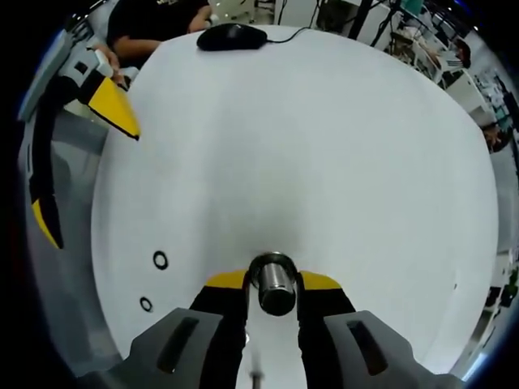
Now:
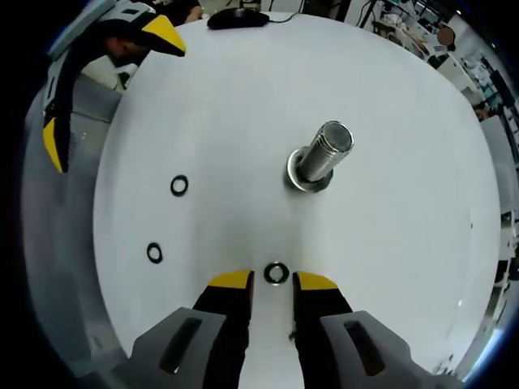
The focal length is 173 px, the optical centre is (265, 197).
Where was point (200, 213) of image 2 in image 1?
[177, 286]
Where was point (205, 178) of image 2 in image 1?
[180, 258]
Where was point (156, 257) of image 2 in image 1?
[146, 307]
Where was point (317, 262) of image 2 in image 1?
[272, 334]
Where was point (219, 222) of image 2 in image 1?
[192, 296]
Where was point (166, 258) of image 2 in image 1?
[154, 309]
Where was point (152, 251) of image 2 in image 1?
[143, 302]
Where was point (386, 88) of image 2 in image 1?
[393, 143]
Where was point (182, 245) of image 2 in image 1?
[166, 305]
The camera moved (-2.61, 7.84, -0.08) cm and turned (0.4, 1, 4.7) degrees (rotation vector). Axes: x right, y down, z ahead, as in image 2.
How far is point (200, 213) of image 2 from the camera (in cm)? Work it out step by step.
Match in image 1: (177, 286)
Lens distortion: too large to triangulate
Depth by eye ~ 13.1 cm
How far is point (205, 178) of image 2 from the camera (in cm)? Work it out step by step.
Match in image 1: (180, 258)
Lens distortion: too large to triangulate
Depth by eye ~ 13.6 cm
